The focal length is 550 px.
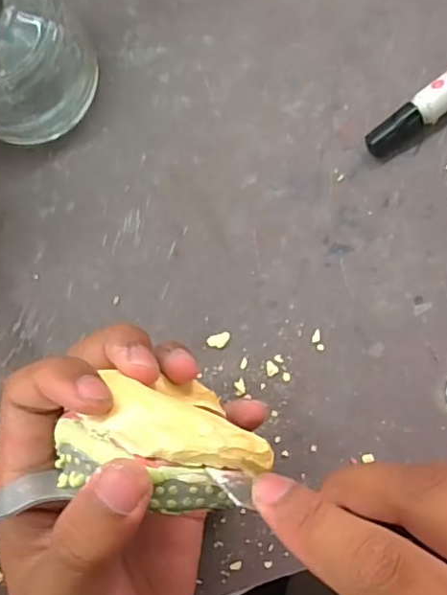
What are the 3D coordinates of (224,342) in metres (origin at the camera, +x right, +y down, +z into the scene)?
(0.001, 0.023, 0.277)

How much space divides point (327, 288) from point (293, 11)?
0.150 meters

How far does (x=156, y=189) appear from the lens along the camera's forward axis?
30.4 centimetres

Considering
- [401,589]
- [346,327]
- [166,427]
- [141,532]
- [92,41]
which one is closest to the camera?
[401,589]

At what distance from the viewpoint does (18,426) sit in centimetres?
19.3

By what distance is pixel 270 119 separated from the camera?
302mm

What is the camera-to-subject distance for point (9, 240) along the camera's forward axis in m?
0.313

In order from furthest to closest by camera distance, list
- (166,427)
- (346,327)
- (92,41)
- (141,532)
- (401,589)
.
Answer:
(92,41) > (346,327) > (141,532) > (166,427) > (401,589)

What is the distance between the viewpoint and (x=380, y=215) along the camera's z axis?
0.916 ft

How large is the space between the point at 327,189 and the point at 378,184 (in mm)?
25

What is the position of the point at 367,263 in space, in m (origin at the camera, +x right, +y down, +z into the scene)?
(0.072, -0.016, 0.275)

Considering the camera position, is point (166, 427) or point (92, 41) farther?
point (92, 41)

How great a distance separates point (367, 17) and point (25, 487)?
0.908ft

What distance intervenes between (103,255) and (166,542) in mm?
151

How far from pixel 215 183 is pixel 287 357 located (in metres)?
0.098

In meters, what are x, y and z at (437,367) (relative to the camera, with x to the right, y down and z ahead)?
(0.103, 0.034, 0.255)

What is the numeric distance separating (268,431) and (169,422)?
99 millimetres

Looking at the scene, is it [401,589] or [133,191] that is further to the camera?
[133,191]

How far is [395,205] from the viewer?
27.9cm

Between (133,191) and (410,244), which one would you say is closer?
(410,244)

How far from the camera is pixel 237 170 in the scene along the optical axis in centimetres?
29.7

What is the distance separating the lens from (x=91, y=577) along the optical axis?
0.160 m

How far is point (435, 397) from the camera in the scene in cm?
25.3
